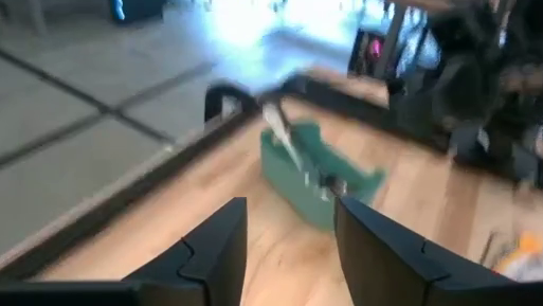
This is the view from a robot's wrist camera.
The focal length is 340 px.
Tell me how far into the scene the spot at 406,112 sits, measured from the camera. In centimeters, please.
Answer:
32 cm.
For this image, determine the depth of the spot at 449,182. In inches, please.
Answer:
20 in from the camera.
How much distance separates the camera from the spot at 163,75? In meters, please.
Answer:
Its depth is about 2.64 m.
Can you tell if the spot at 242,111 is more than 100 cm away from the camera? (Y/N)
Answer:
N
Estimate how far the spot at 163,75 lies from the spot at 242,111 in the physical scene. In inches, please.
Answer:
Approximately 89 in.
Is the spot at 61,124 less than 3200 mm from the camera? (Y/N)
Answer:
Y
